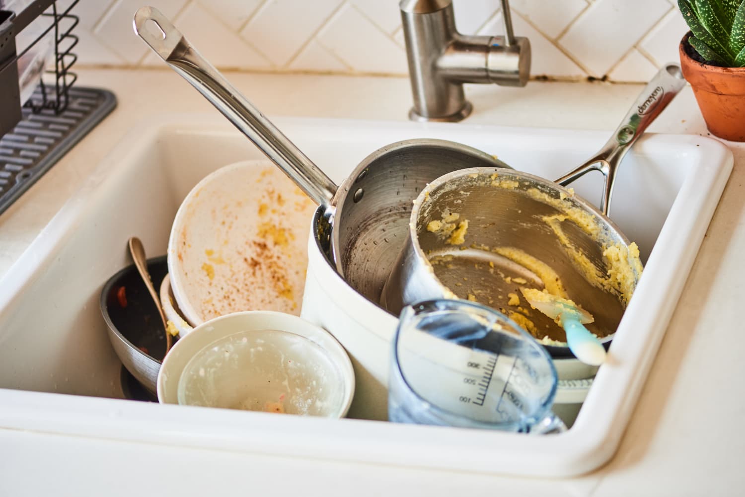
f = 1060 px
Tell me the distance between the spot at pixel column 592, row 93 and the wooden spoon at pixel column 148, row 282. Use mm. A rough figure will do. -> 447
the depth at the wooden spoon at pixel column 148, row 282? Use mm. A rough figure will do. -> 894
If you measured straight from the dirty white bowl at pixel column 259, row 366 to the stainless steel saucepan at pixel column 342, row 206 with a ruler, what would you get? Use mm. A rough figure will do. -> 137
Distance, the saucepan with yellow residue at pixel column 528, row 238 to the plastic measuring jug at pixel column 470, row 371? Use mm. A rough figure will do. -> 198
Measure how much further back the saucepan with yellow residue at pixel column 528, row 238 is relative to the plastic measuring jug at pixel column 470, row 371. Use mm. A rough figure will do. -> 167
